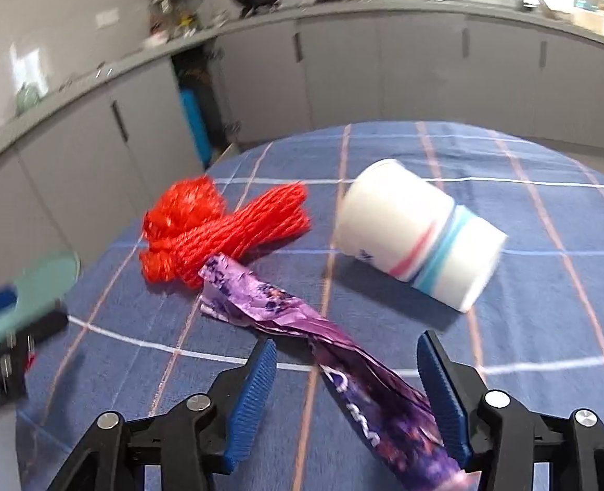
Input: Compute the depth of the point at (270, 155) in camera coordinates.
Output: 34.8 cm
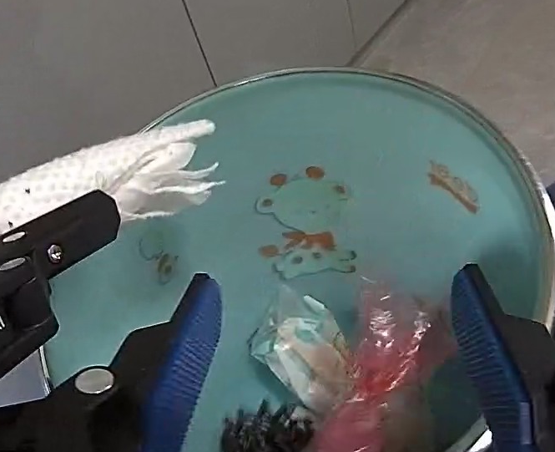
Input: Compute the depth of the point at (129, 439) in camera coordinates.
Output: 7.3 cm
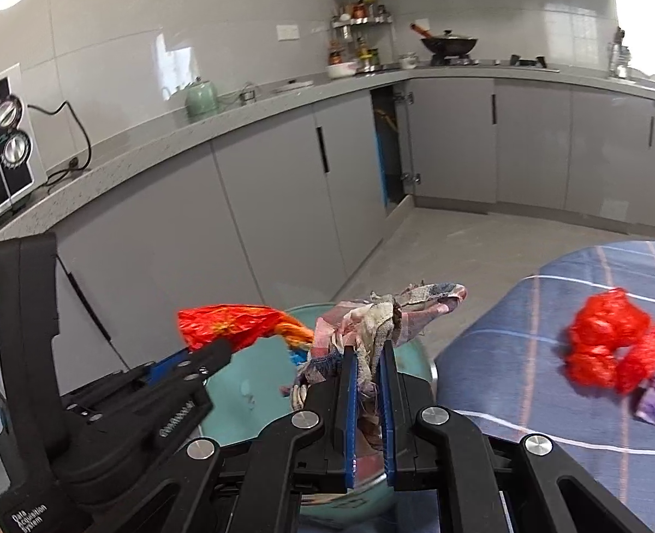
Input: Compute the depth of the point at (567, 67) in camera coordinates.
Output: 132.5 cm
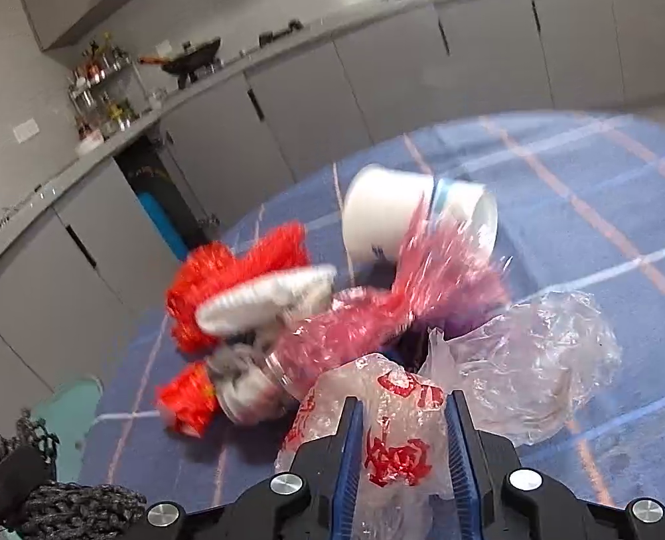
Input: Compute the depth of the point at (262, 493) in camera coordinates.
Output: 7.2 cm
